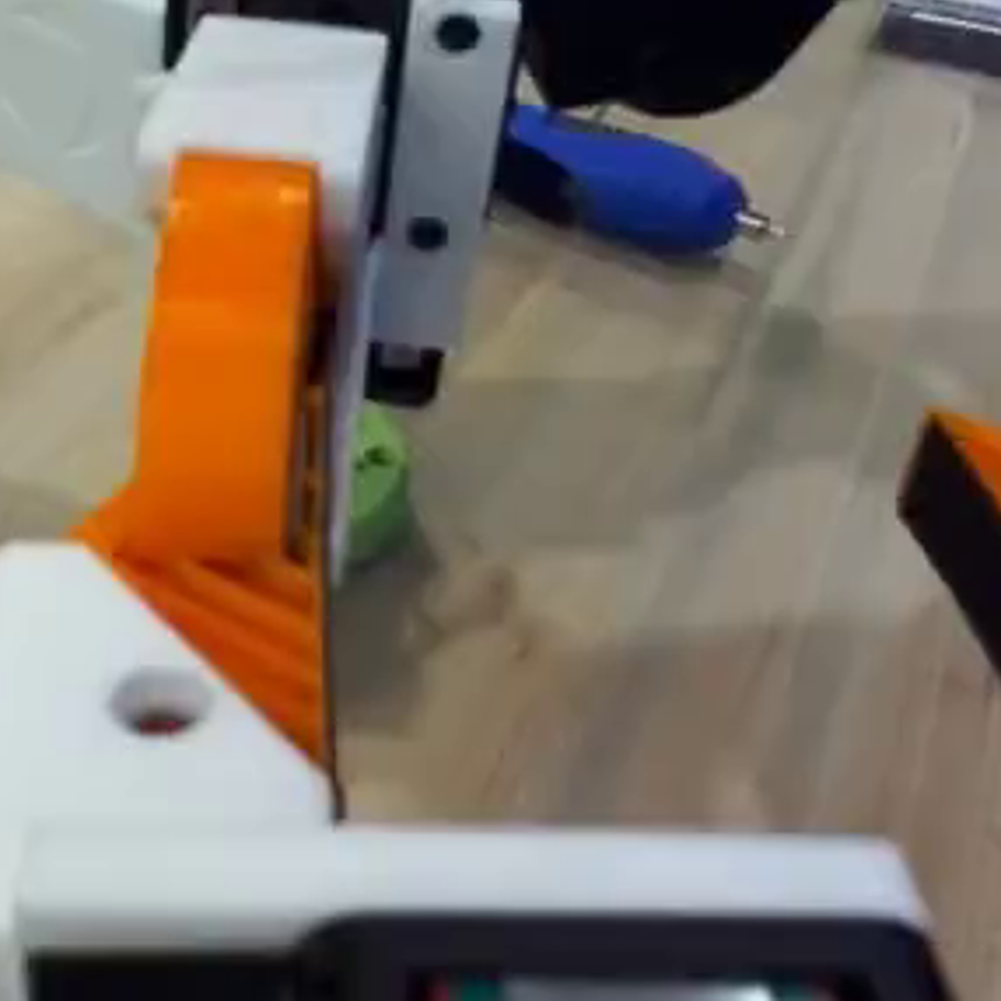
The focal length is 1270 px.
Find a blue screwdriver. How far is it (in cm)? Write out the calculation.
Location: (589, 176)
Edges: (624, 244), (657, 141)
Size in pixels = sqrt((657 - 624)**2 + (244 - 141)**2) = 108 px
Actual size ~ 4.7 cm
Depth = focal length * actual size / size in pixels = 1270 * 4.7 / 108 = 55.3 cm
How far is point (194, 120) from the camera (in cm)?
18.3
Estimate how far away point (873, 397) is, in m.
0.495
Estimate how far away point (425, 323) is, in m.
0.248
